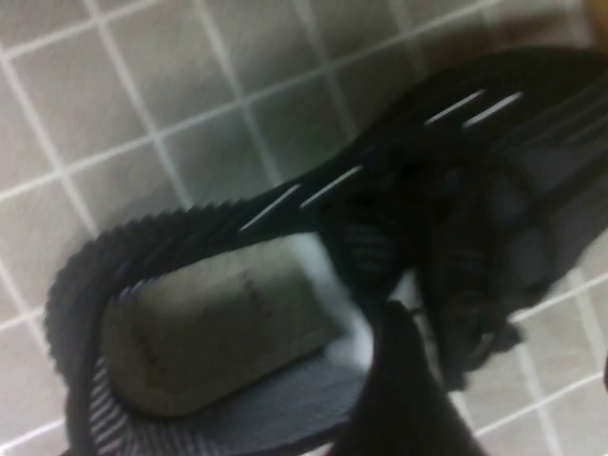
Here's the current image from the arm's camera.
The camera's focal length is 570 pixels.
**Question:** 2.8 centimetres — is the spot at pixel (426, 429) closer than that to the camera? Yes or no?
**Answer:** no

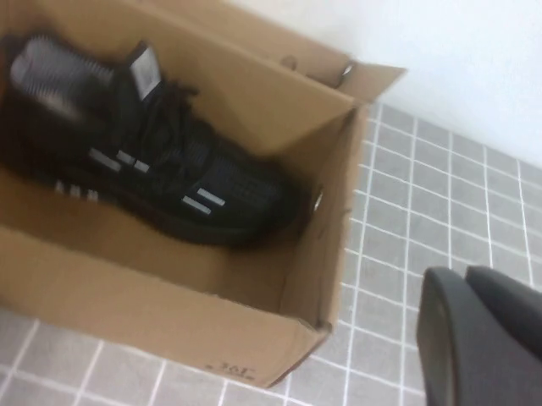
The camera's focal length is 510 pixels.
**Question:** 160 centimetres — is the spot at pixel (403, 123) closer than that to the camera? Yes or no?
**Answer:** yes

